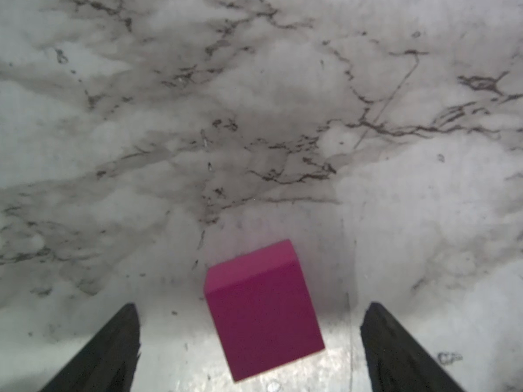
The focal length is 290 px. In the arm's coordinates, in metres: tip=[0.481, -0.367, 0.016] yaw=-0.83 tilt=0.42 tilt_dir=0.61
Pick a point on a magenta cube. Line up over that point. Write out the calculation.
Magenta cube: pixel (256, 290)
Spot straight below the gripper: (246, 324)
Offset right in the image ≈ 0.003 m
Offset up in the image ≈ 0.014 m
Image right, in the arm's axes = (cos(yaw), sin(yaw)) = (cos(-0.83), sin(-0.83)) = (0.675, -0.738)
Image up, in the arm's axes = (-sin(yaw), cos(yaw)) = (0.738, 0.675)
Move = offset right × image right + offset up × image up = 0.003 × (0.675, -0.738) + 0.014 × (0.738, 0.675) = (0.012, 0.007) m
Goal = tip + move = (0.481, -0.367) + (0.012, 0.007) = (0.493, -0.360) m
Distance to move = √(0.012² + 0.007²) = 0.014 m
Lined up before the move (within 0.02 m)? 0.014 < 0.02, so yes
